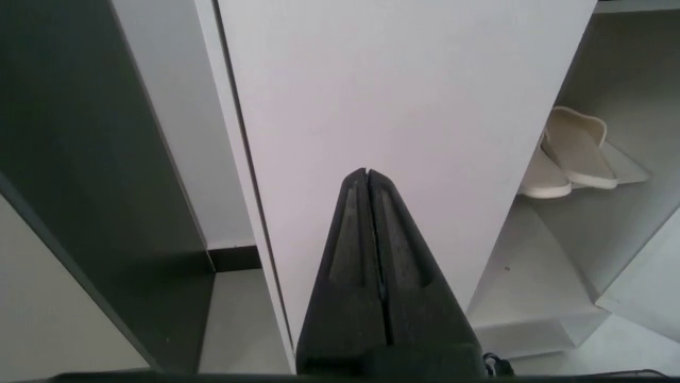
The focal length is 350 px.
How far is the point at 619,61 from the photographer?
0.466 metres

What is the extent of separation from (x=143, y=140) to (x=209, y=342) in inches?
15.39

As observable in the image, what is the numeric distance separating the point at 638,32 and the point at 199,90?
23.61 inches

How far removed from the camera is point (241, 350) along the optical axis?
63.7cm

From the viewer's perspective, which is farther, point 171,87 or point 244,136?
point 171,87

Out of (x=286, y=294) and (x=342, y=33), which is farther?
(x=286, y=294)

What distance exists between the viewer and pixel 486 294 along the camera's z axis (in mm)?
547

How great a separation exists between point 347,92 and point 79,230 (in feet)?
0.971

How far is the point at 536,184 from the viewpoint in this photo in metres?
0.404

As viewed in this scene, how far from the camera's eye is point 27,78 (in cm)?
28.7

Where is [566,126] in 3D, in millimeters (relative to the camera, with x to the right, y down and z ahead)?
(321, -100, 481)

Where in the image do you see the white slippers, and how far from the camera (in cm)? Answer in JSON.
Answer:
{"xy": [575, 154], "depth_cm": 44.7}

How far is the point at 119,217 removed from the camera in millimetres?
408

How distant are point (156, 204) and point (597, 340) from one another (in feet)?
2.608

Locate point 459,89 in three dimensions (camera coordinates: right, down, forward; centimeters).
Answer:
(9.4, -8.4, 26.7)

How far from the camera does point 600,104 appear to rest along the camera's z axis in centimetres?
50.1

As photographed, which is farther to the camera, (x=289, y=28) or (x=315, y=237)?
(x=315, y=237)

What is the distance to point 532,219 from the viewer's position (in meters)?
0.649
